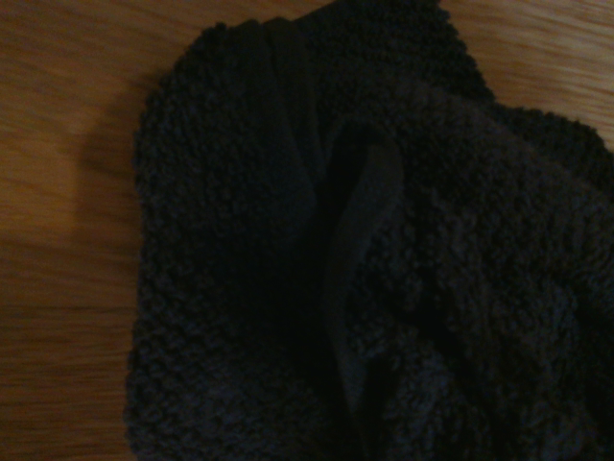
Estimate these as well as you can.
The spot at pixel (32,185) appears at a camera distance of 15.2 cm.
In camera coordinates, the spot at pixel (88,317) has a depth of 16.0 cm.
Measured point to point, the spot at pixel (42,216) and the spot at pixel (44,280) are 1.7 cm apart.
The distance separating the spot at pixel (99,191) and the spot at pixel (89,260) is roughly 1.9 cm.
